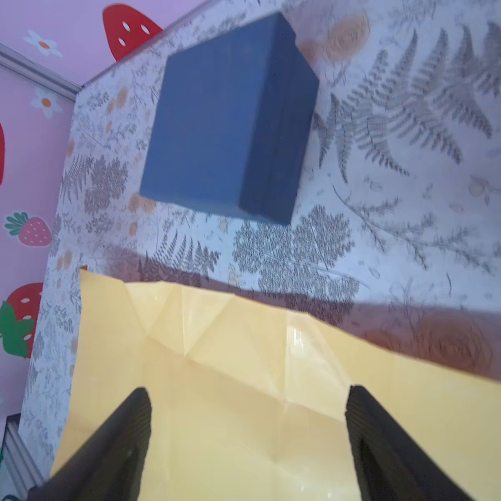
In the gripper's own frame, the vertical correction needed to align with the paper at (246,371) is 12.4 centimeters down.
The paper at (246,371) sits 17.4 centimeters from the gripper's fingertips.
